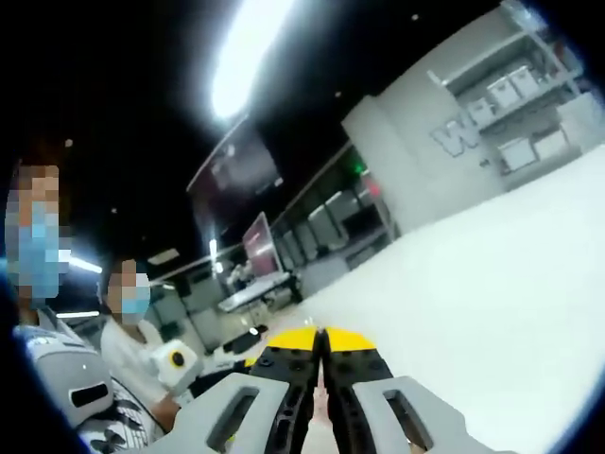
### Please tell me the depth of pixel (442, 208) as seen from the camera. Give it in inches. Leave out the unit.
94.3

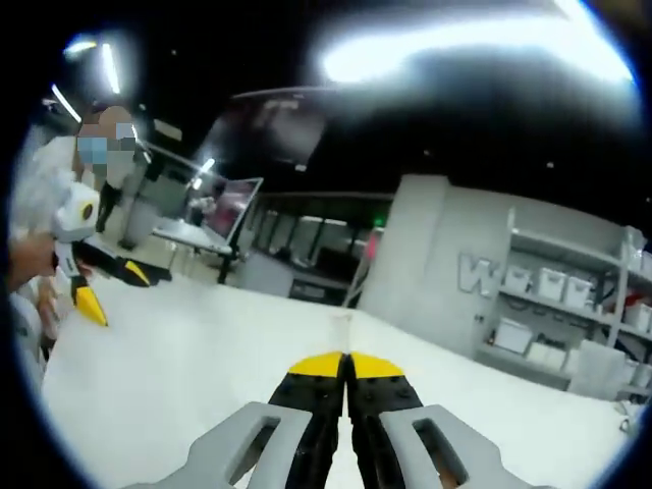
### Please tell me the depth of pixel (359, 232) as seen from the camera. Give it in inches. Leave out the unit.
155.4

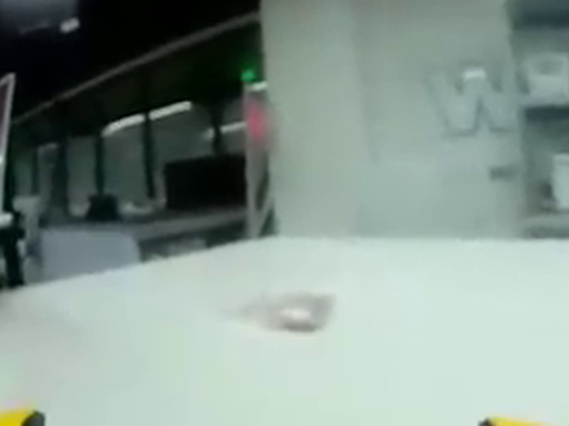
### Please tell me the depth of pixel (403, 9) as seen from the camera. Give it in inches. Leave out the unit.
107.8

